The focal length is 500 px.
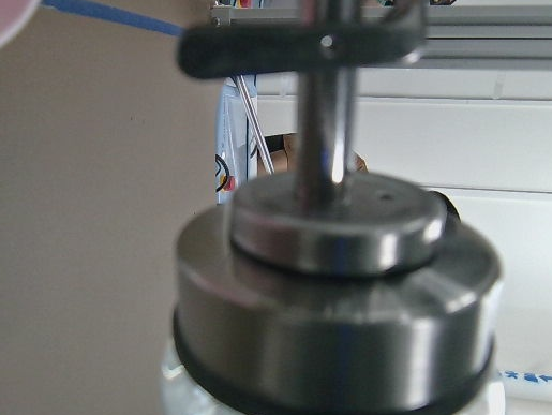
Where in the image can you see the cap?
[332, 321]

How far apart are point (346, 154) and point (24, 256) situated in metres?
0.205

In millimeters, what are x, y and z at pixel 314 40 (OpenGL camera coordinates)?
(9, 38, -114)

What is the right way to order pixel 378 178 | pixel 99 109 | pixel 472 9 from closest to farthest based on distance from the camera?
pixel 378 178 → pixel 99 109 → pixel 472 9

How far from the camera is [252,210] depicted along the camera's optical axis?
15.5 centimetres

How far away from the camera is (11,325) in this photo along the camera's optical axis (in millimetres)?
262

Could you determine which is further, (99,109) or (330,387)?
(99,109)

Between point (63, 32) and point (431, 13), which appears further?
point (431, 13)

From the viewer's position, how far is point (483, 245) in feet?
0.594

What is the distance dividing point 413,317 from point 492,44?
45.7cm

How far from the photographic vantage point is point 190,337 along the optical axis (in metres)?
0.154

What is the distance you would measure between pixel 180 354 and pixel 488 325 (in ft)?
0.322

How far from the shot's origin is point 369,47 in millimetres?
121

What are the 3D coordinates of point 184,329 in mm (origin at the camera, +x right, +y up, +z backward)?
(-29, -39, -157)

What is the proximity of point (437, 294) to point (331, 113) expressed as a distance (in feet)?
0.193

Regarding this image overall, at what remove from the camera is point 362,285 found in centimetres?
13.8

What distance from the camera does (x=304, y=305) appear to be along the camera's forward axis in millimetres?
130

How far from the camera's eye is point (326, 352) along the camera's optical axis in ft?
0.416
